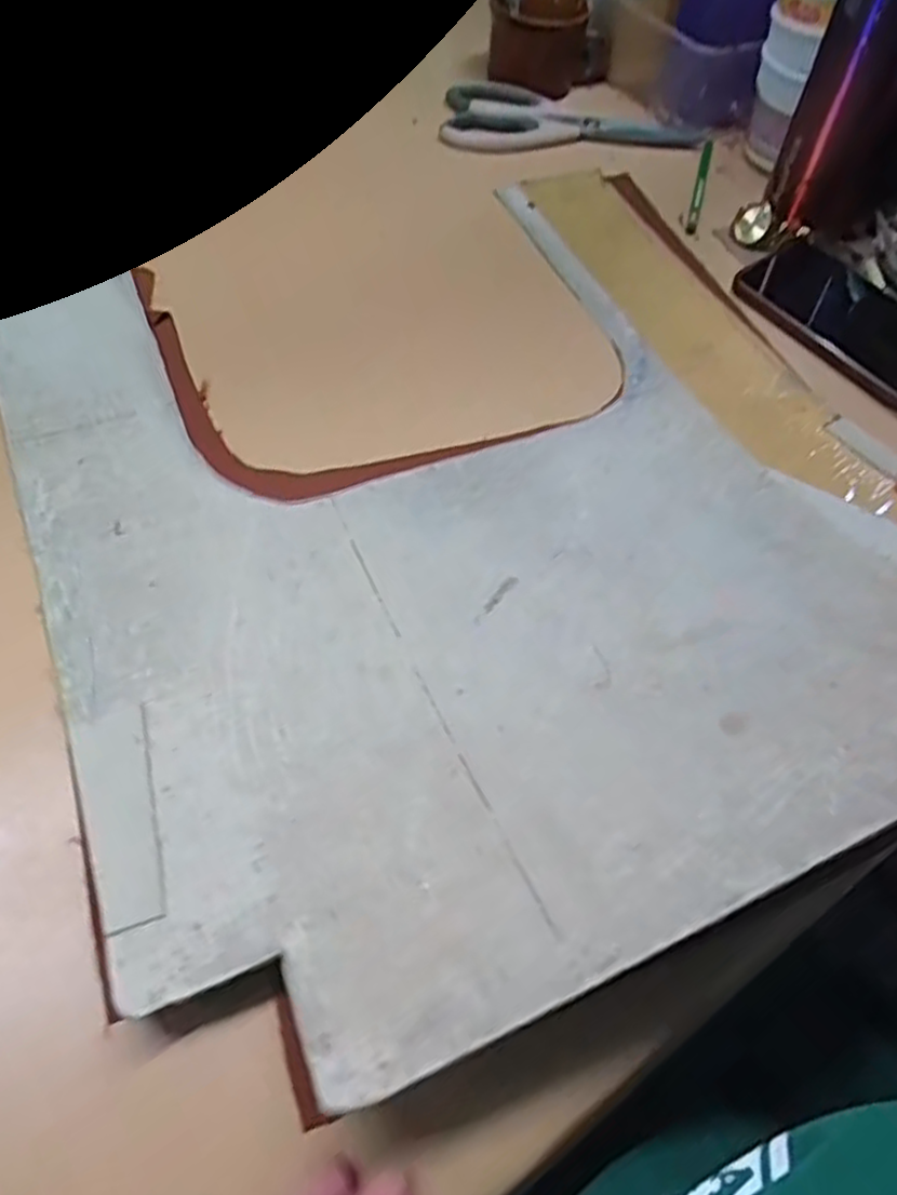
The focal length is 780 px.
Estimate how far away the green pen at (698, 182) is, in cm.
62.4
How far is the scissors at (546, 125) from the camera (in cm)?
64.2
